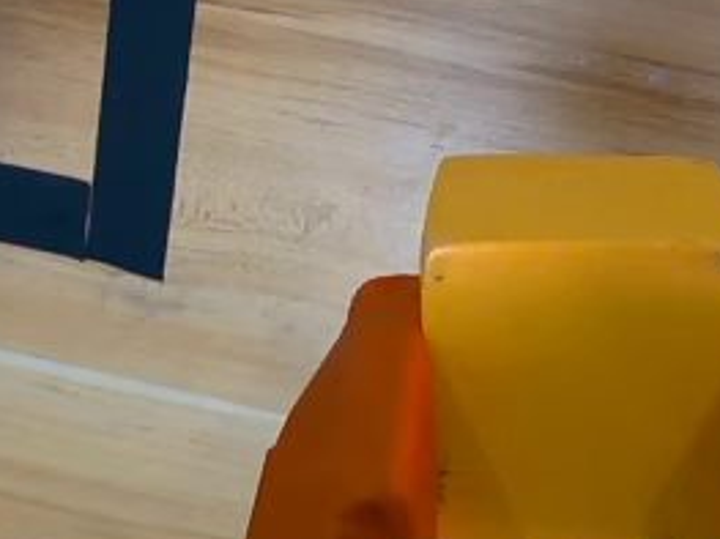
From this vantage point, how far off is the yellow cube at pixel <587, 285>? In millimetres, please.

125mm

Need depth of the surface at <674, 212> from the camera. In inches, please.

5.1in

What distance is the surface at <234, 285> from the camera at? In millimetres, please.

267mm

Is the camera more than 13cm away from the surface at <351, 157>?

Yes

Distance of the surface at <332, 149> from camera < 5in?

No

